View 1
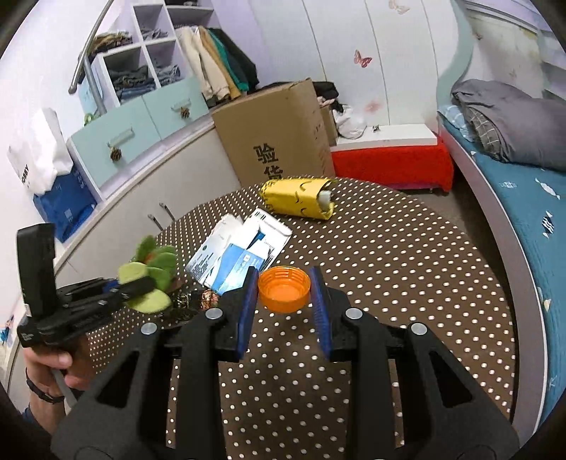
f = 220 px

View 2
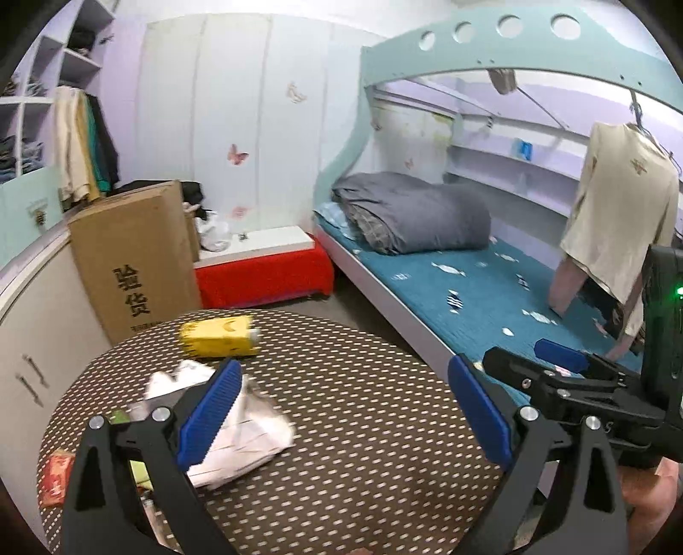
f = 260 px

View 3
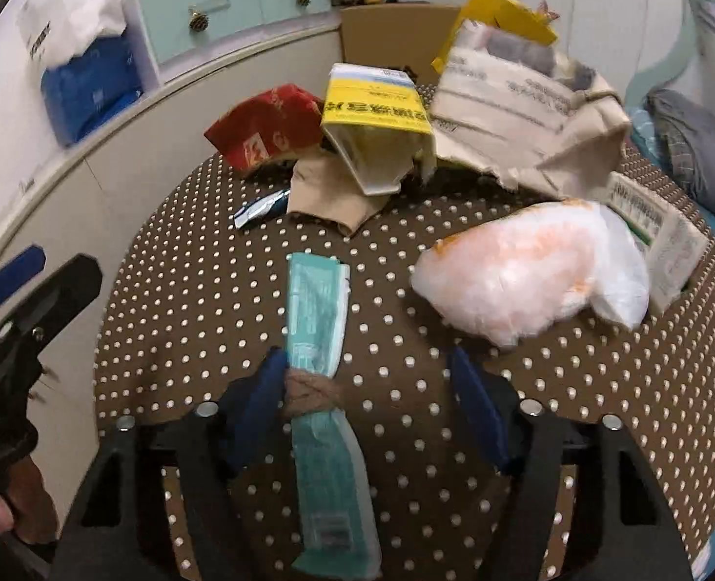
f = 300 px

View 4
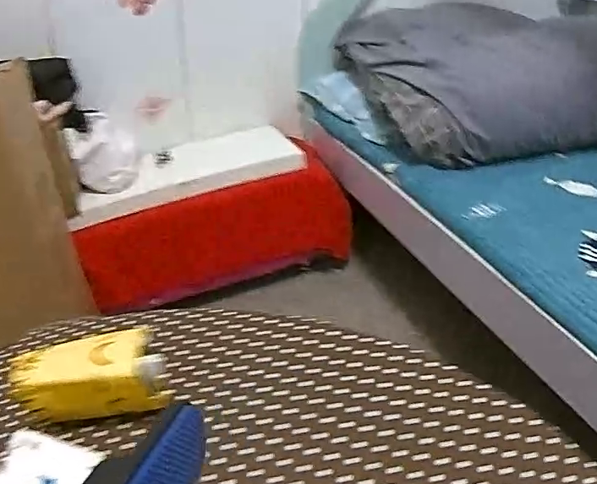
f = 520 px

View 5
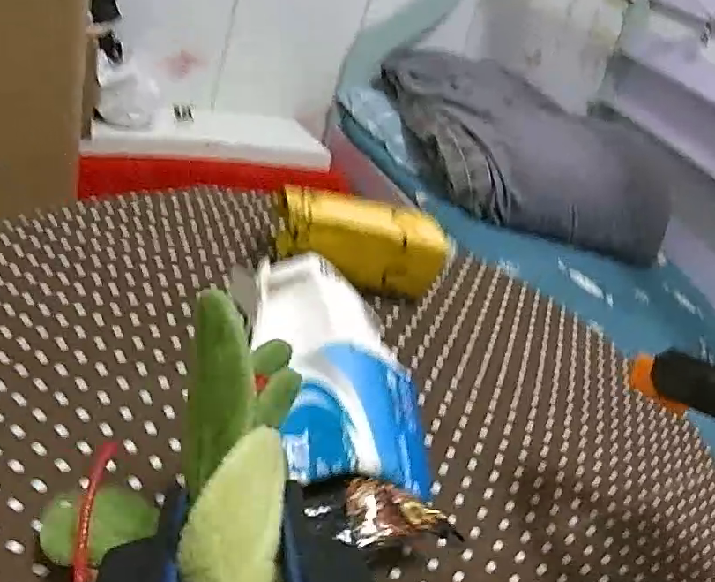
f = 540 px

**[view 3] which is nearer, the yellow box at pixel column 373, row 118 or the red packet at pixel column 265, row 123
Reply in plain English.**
The yellow box is nearer.

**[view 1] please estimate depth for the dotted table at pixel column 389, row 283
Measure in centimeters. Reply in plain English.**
18 centimetres from the camera.

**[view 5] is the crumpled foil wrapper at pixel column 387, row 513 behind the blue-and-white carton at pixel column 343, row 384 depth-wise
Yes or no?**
no

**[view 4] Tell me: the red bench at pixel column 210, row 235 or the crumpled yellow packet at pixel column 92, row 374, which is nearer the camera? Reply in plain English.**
Should be the crumpled yellow packet.

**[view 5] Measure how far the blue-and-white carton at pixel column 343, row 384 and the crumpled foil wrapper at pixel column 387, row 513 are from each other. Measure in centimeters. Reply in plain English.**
Best guess: 5 centimetres.

